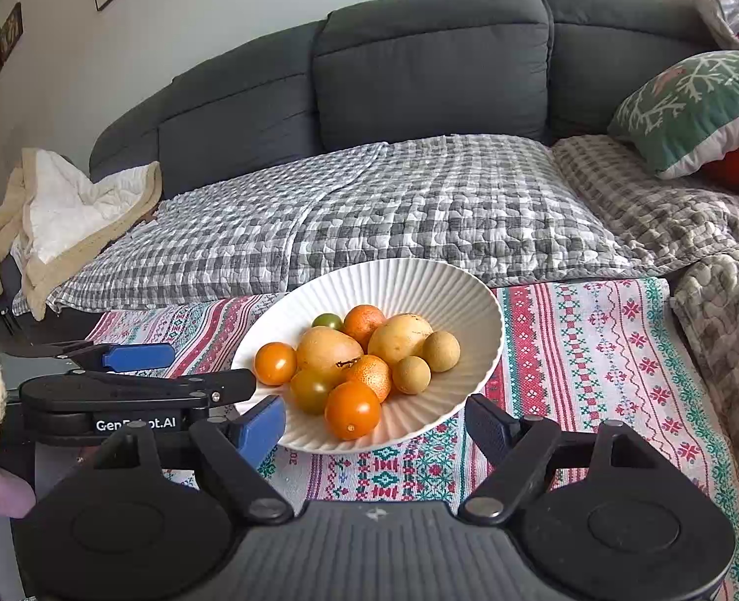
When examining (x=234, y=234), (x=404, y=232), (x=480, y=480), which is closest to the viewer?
(x=480, y=480)

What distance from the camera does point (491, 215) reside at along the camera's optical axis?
0.351 metres

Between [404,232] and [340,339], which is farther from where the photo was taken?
[404,232]

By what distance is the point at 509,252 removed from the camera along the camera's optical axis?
1.052 ft

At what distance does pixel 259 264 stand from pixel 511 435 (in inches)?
14.66

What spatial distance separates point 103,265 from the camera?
0.618 meters

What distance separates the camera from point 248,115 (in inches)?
34.31

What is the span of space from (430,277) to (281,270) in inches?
6.94

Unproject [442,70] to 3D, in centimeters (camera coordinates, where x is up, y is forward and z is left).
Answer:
(49.0, 66.3, -15.2)

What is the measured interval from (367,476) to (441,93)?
2.429 feet

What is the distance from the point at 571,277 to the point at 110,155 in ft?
5.082

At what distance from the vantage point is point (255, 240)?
0.432m

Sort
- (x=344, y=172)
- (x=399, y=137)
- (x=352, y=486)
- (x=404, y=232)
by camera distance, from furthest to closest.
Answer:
(x=399, y=137), (x=344, y=172), (x=404, y=232), (x=352, y=486)

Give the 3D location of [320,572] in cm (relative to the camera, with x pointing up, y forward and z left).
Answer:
(-3.7, 4.0, 0.7)

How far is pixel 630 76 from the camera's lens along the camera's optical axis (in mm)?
512

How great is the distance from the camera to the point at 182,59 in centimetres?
101.0

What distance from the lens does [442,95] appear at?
2.242 ft

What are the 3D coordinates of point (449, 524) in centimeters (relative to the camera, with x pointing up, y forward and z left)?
(-3.6, 5.1, -1.3)

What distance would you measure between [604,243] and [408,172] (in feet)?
1.110

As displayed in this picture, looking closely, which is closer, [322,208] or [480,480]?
[480,480]

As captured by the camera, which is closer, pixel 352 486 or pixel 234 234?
pixel 352 486

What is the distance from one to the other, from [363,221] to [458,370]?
227mm

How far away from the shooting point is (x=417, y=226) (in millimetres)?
374
